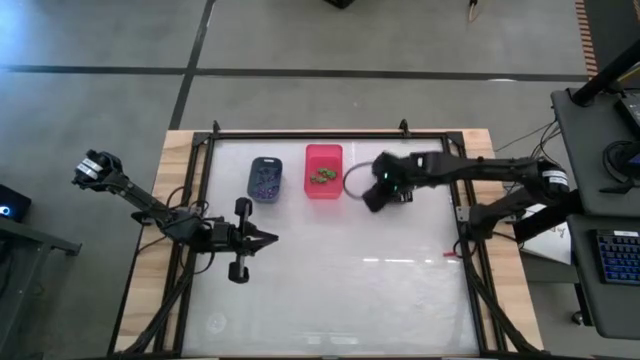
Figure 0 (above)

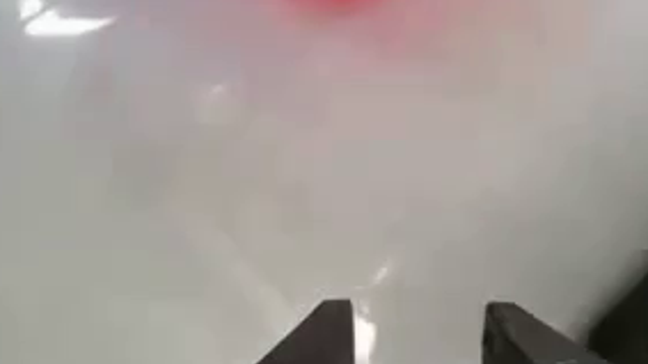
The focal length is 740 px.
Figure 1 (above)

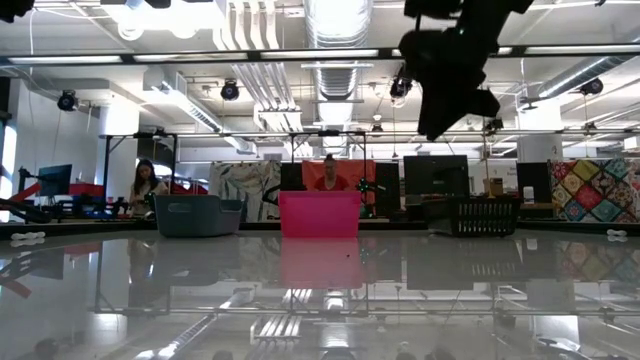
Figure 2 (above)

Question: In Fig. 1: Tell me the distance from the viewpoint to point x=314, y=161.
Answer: About 10.2 inches

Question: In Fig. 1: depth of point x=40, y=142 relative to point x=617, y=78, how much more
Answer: About 2.1 inches

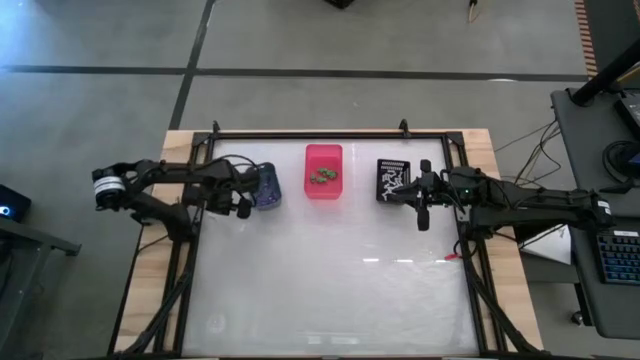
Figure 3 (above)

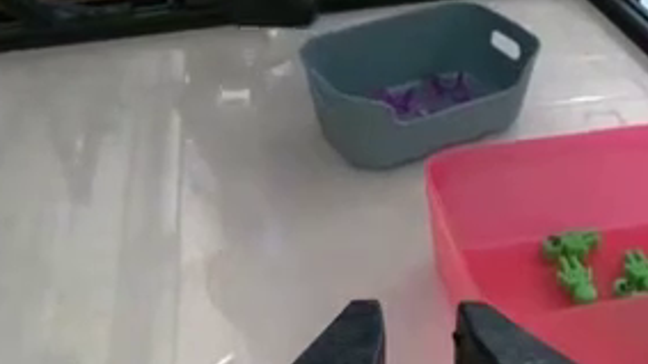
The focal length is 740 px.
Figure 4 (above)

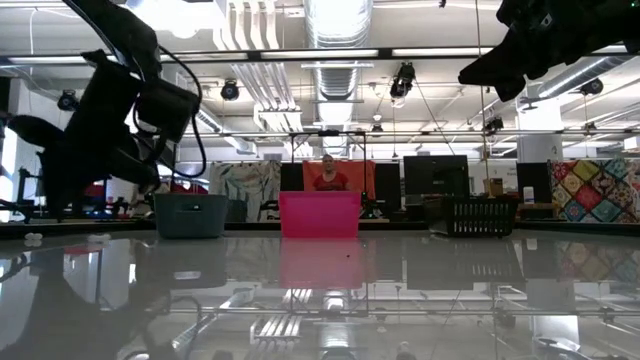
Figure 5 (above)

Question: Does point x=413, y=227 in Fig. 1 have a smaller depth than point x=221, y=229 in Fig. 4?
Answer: Yes

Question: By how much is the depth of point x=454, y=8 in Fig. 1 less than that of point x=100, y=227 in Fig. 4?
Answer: 8.8 inches

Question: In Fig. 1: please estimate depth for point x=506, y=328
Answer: About 3.8 inches

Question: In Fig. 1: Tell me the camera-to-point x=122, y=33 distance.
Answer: About 11.2 inches

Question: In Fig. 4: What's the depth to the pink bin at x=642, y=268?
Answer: About 15.2 inches

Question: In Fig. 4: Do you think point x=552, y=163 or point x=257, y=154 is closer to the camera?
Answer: Point x=552, y=163

